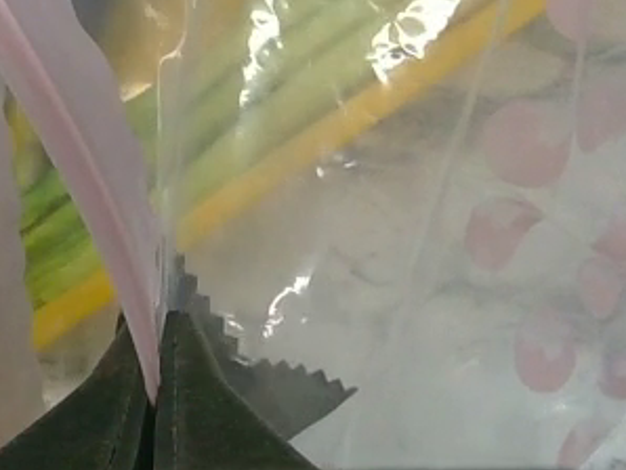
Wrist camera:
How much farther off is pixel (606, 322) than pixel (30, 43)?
Around 257 millimeters deeper.
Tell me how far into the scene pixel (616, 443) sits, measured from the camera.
Around 357 millimeters.
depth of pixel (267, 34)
The camera is 358 millimeters from pixel (267, 34).
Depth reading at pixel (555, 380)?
Somewhere near 358 millimeters.
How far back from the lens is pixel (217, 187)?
Around 358 millimeters.
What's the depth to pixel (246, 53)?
Approximately 358 millimeters.
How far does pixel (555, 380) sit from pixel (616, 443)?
Straight line: 35 millimeters.
